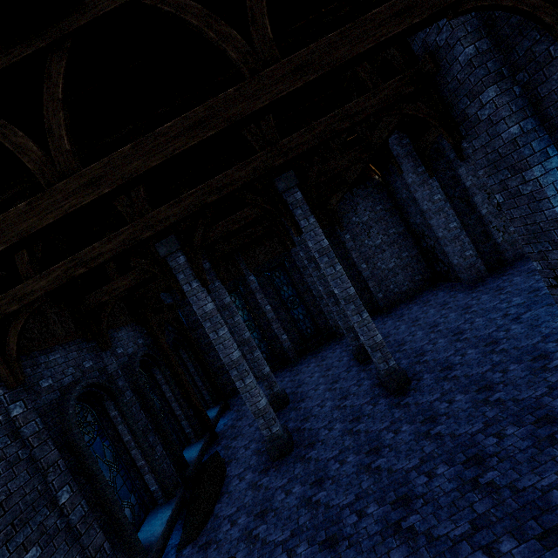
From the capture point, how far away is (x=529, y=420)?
17.2 ft

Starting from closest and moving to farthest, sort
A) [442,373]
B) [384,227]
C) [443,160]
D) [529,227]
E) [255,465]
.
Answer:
[529,227], [442,373], [255,465], [443,160], [384,227]

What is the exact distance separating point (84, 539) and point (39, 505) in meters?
1.14

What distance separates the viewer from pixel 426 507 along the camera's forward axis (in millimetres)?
4730

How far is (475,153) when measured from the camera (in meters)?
5.59

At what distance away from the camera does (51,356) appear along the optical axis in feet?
22.7

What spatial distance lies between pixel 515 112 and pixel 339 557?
26.6 feet

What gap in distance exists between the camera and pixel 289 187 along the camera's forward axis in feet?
27.2

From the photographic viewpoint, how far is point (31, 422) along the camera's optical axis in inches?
223

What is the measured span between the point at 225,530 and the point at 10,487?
451 centimetres

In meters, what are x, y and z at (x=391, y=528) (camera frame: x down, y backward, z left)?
(4.22, -4.71, -1.89)

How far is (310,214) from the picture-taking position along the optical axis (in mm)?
8383

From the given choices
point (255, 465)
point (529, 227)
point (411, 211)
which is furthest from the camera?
point (411, 211)

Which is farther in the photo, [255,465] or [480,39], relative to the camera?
[255,465]

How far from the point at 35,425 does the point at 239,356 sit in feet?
15.3

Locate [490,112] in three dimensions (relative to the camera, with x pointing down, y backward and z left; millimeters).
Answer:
(-2929, -4895, -3709)

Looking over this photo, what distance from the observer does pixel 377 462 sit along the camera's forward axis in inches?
244

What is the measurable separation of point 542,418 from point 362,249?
1186cm

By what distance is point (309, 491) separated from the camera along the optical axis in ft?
21.1

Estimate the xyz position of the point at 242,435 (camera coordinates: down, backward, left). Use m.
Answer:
(6.08, -10.84, 1.41)

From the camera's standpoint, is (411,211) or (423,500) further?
(411,211)

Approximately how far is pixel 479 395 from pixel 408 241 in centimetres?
1128

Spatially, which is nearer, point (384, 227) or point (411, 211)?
point (411, 211)
